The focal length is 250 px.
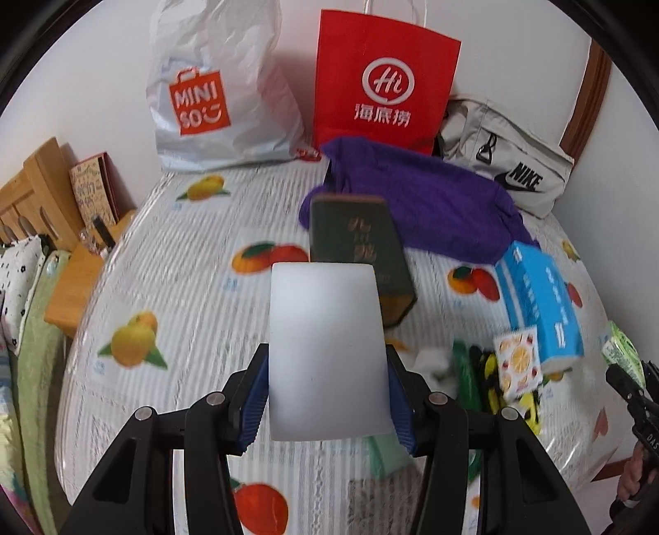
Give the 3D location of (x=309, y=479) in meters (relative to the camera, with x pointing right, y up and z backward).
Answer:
(-0.012, -0.149, -0.153)

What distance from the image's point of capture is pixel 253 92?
0.245 m

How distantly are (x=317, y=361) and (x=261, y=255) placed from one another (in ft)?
0.639

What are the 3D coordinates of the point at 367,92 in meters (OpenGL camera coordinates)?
(0.067, 0.310, -0.314)

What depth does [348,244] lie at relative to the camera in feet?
0.670

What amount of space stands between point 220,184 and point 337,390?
35.3cm

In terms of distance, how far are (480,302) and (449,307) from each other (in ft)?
0.170

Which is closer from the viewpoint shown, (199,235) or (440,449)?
(440,449)

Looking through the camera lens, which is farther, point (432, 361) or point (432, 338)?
point (432, 338)

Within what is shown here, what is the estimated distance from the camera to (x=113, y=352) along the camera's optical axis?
0.600 ft

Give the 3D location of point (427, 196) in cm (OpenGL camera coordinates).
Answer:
(16.2, 14.3, -36.1)

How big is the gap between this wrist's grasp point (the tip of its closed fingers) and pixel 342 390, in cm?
3.7

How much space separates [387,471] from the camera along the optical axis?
0.522ft

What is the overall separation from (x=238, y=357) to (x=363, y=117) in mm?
401

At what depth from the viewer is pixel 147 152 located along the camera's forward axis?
0.447m

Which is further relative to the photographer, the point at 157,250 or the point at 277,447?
the point at 157,250

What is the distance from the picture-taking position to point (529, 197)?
0.380 meters

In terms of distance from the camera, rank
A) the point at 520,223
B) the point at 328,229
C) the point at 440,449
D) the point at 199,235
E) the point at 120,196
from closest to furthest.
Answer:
the point at 440,449 < the point at 328,229 < the point at 199,235 < the point at 520,223 < the point at 120,196

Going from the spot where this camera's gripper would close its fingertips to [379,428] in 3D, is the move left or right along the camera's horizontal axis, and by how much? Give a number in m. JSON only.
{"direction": "right", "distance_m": 0.023}

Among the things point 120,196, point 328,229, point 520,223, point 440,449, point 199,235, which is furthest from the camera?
point 120,196

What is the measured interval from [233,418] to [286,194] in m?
0.318

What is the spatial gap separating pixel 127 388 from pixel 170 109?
362mm

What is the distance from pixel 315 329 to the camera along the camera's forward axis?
10.5 centimetres

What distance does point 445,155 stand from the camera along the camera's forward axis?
0.434 m

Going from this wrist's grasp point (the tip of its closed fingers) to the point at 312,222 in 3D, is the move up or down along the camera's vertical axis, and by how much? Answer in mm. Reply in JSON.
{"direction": "up", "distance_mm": 92}

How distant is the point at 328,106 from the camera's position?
1.122ft

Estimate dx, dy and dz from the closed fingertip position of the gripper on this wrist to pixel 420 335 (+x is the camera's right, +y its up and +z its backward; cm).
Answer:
(9.4, -1.4, -10.3)
